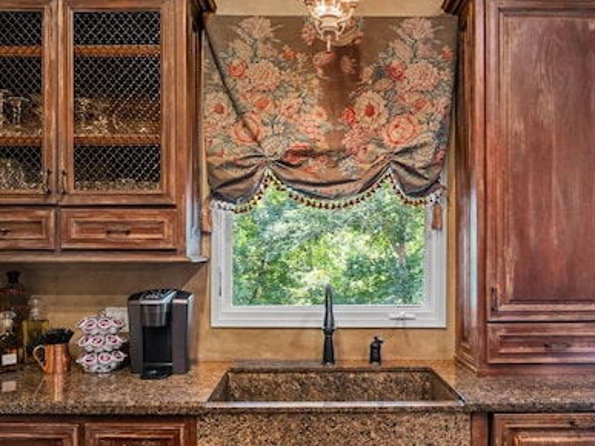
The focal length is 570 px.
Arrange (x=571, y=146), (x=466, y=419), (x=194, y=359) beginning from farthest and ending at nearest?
(x=194, y=359)
(x=571, y=146)
(x=466, y=419)

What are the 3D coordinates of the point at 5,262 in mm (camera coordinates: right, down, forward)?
(-1073, 147, 2140)

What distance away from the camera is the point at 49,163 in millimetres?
2104

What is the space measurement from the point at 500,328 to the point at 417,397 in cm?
46

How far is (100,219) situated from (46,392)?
2.04ft

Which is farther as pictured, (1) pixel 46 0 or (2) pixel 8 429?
(1) pixel 46 0

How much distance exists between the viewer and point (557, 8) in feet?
6.69

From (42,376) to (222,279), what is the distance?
2.53ft

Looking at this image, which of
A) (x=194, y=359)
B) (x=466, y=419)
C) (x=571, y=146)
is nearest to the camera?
(x=466, y=419)

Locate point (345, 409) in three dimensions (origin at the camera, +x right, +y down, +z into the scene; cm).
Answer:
(15, 57, 171)

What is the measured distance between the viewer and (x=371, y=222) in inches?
97.4

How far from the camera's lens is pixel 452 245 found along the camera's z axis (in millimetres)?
2384

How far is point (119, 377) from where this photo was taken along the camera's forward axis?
2105 millimetres

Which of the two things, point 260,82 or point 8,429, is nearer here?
point 8,429

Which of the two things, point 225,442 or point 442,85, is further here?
point 442,85

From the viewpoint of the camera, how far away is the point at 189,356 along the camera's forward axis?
2.30 m

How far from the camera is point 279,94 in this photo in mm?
2325

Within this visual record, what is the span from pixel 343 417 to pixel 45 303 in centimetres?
142

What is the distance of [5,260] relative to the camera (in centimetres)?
211

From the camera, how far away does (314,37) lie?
92.7 inches

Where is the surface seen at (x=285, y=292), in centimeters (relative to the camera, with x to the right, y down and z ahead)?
(-5, 31, 247)

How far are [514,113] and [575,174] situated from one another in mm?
309

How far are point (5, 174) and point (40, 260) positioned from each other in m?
0.35
